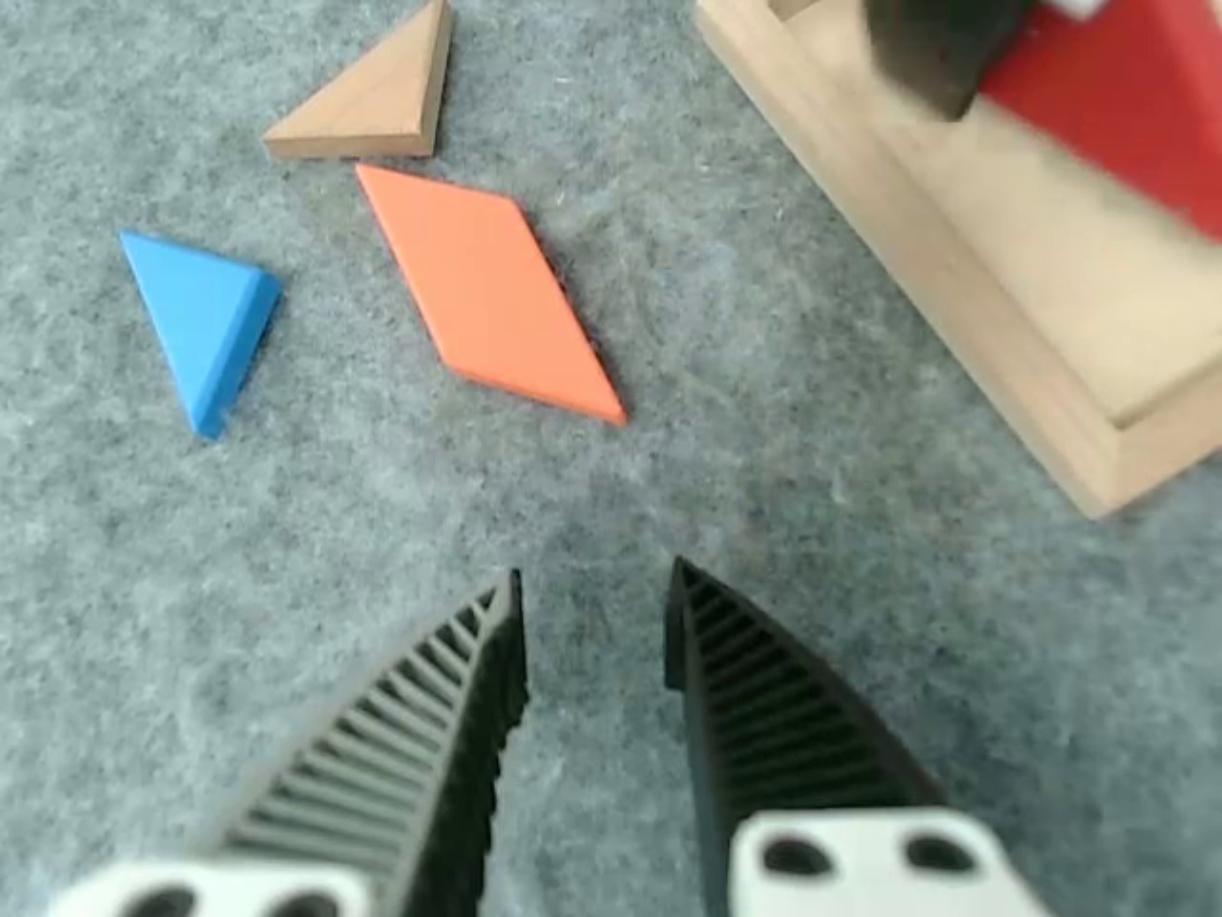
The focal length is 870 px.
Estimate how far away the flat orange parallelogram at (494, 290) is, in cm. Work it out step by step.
Physical size: about 2.6 cm
Edges: (428, 326), (548, 263)
Size in pixels = sqrt((548 - 428)^2 + (326 - 263)^2) = 136 px
Distance from the camera = focal length * physical size / size in pixels = 870 * 2.6 / 136 = 16.6 cm
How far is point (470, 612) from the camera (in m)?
0.12
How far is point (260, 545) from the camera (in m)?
0.17
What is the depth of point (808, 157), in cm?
16.4
